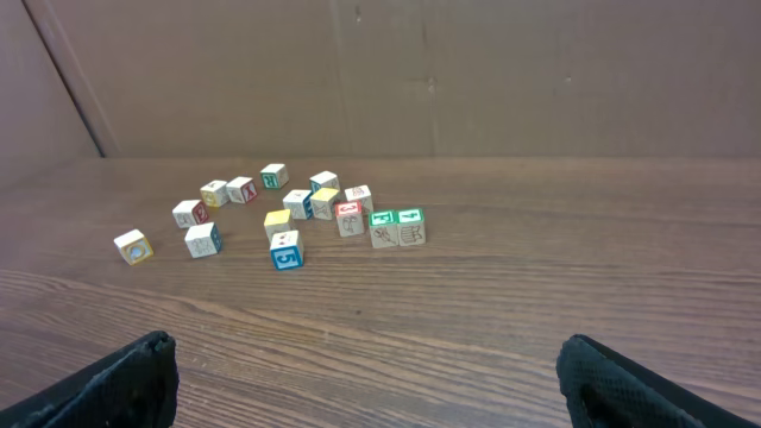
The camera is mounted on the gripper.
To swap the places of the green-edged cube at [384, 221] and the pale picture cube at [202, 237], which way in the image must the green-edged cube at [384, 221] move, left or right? left
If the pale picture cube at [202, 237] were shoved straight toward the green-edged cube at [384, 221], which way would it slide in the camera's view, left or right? right
